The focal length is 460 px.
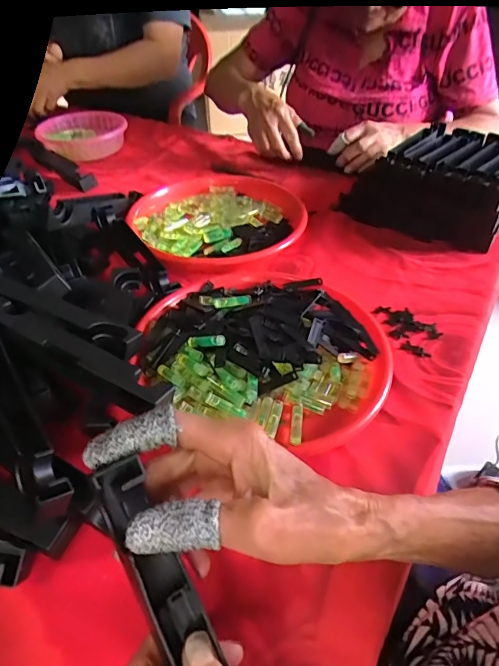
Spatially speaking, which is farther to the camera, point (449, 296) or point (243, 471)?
point (449, 296)

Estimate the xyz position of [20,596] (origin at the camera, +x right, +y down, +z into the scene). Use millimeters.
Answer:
(-161, 185, 321)

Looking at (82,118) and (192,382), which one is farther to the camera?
(82,118)

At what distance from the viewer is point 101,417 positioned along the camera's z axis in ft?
1.335

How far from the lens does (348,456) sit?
39.3 centimetres

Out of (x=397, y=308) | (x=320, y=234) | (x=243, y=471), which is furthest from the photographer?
(x=320, y=234)

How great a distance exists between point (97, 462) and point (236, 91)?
779 mm

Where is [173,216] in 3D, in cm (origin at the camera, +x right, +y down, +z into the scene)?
(-11.1, -16.8, 66.4)

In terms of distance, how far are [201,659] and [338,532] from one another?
0.300 feet

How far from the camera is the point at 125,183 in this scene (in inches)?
30.62

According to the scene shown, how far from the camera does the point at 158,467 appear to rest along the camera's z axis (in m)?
0.259

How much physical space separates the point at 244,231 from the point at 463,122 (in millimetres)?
583

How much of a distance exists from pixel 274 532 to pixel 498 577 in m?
0.188

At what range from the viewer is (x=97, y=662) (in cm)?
29.2

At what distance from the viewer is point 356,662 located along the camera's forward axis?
0.290 m

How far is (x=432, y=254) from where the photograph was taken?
629 millimetres

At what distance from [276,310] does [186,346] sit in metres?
0.100

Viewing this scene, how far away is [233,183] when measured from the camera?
28.43 inches

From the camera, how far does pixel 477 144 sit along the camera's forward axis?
0.724 m

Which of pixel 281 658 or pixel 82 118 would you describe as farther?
pixel 82 118

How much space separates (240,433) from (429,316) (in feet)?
1.209

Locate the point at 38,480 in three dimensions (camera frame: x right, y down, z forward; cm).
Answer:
(-14.9, 10.4, 32.4)

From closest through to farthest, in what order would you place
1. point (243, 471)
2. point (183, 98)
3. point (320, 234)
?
point (243, 471), point (320, 234), point (183, 98)
